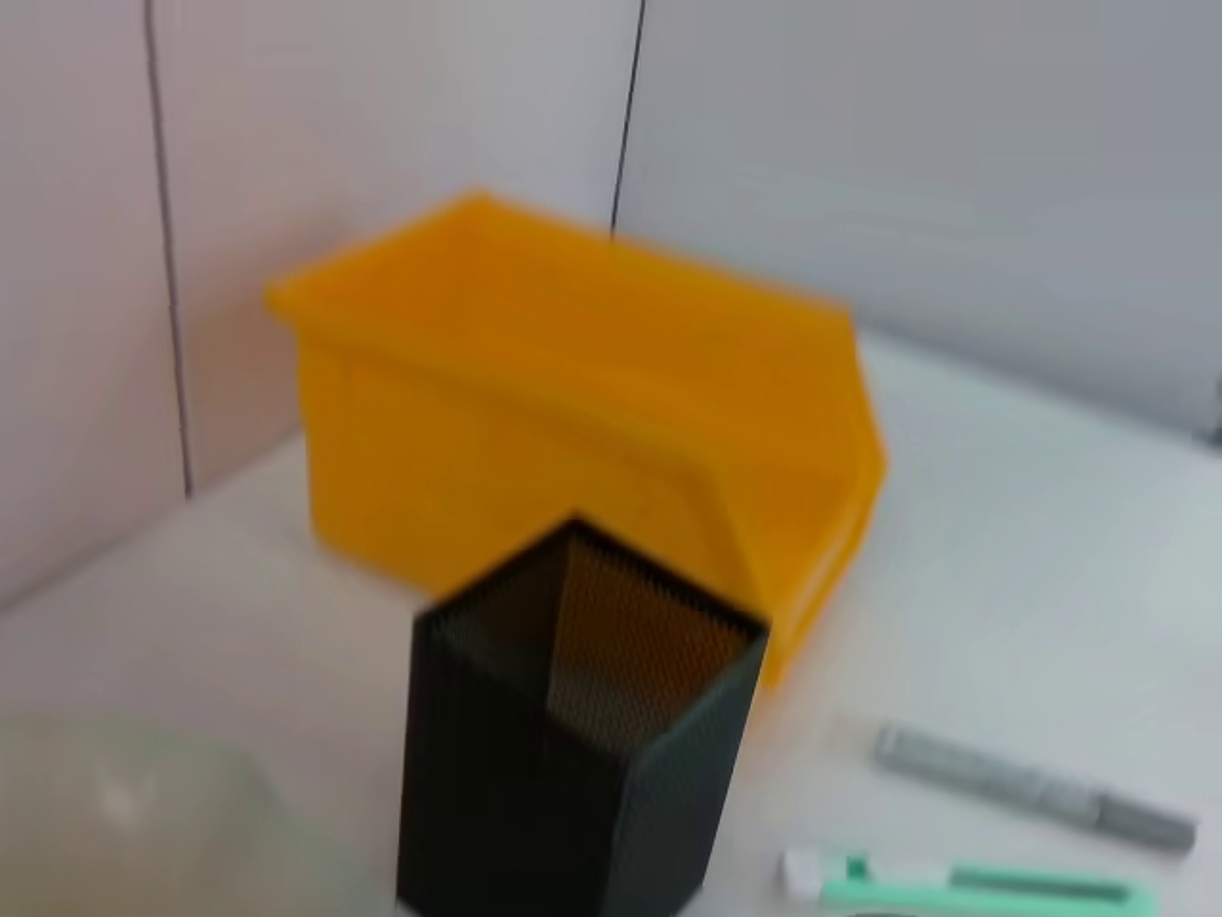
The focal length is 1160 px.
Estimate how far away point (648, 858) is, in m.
0.32
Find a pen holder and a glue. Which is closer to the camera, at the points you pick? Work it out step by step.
Pen holder: at (571, 765), depth ≈ 28.7 cm
Glue: at (1033, 788), depth ≈ 42.1 cm
Depths: 28.7 < 42.1
Closer: pen holder
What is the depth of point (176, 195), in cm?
44.4
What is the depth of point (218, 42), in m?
0.43
